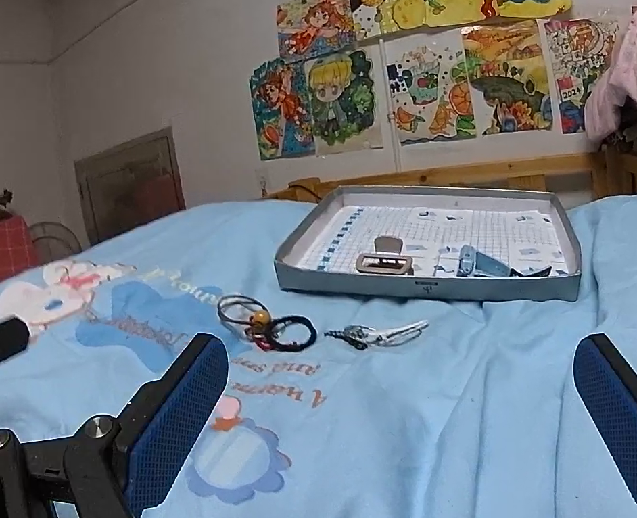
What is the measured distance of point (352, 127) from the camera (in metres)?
1.364

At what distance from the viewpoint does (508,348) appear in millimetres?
298

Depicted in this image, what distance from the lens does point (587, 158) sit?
3.363 ft

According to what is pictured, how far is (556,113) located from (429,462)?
47.74 inches

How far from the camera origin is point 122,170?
1.953m

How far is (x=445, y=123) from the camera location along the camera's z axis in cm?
122.6

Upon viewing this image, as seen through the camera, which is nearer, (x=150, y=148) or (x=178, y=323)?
(x=178, y=323)

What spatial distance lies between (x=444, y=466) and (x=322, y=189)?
127.3 centimetres

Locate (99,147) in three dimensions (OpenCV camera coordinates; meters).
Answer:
(-1.226, -0.562, 2.002)

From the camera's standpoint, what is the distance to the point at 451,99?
1.192 metres

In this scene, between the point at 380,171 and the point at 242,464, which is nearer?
the point at 242,464

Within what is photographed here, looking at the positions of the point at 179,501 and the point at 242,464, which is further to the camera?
the point at 242,464

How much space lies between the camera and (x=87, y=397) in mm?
292

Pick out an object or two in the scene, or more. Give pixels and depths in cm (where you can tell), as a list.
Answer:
- yellow bead (257, 320): 43.0 cm
- metal clasp (377, 337): 38.3 cm
- black braided band (296, 330)
- grey tray (428, 288): 41.3 cm
- metal clip (385, 262): 46.0 cm
- blue bedspread (462, 440): 22.2 cm

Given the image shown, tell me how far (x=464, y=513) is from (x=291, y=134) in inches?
56.51

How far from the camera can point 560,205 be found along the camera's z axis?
0.497 m

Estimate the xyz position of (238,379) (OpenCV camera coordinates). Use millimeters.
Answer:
(-69, 100, 335)

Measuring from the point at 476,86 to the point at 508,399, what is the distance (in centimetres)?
115.4
